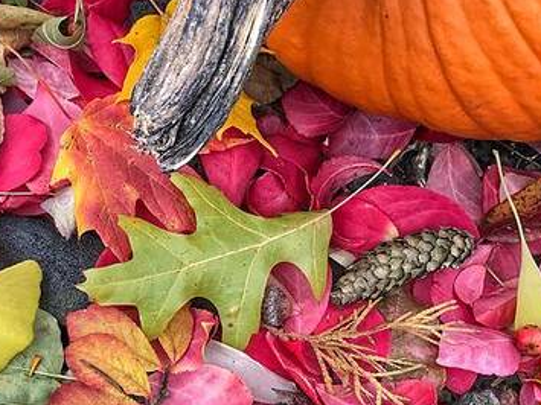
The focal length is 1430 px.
(1) Next, the distance between the green leaf located at x=211, y=261 and the pine cone located at x=401, y=264.
Options: 11cm | 6cm
Solution: 6cm
(2) What depth would a depth sensor at the camera report for the green leaf located at x=211, y=261?
Options: 46cm | 28cm
Solution: 46cm
(3) How far are the small stone located at x=46, y=255 and the spot at x=427, y=350 from each other?
Options: 13cm | 23cm | 7cm
Solution: 13cm
(4) Please report the distance between the lens and the pine cone located at x=401, y=264.
Options: 85cm | 47cm
Solution: 47cm
